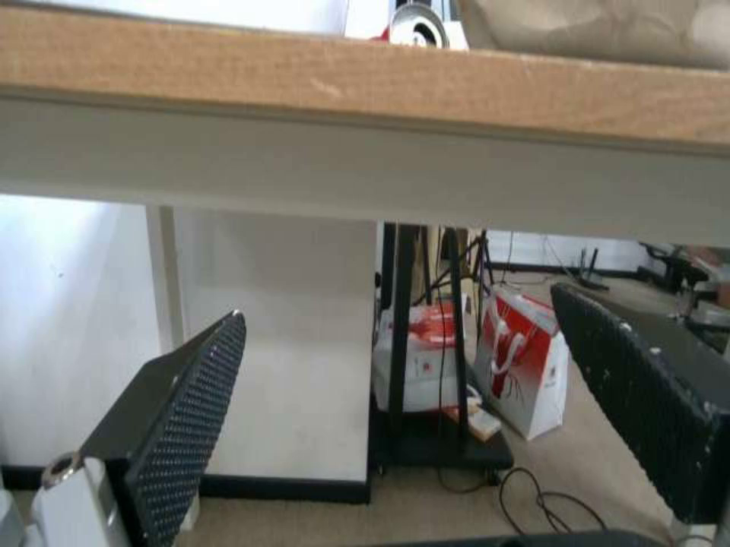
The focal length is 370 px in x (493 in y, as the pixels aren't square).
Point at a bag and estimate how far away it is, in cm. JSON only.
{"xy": [521, 363], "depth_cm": 125.6}
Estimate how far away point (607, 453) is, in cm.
123.3
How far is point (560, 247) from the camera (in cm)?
301.5
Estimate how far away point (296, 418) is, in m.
0.930
